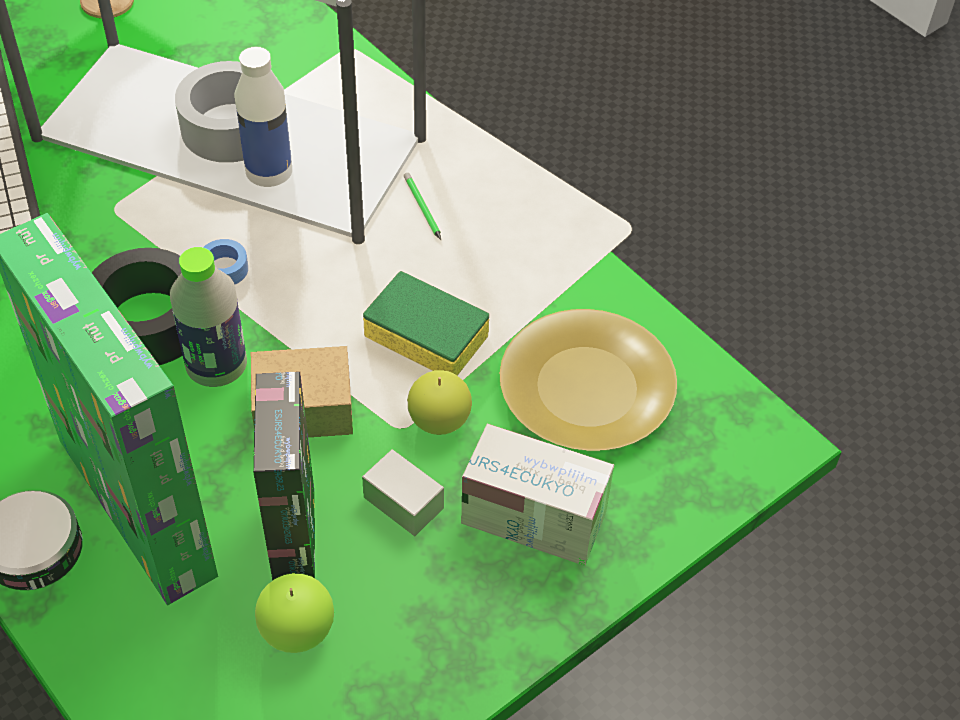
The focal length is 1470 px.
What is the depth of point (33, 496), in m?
1.284
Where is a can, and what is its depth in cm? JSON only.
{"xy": [37, 539], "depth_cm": 125.8}
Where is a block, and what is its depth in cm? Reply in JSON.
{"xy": [403, 492], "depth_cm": 129.5}
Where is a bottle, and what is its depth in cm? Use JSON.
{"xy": [207, 320], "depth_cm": 132.8}
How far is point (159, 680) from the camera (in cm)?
121.9
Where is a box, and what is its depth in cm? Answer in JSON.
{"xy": [535, 494], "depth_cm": 124.7}
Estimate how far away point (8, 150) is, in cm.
157.3
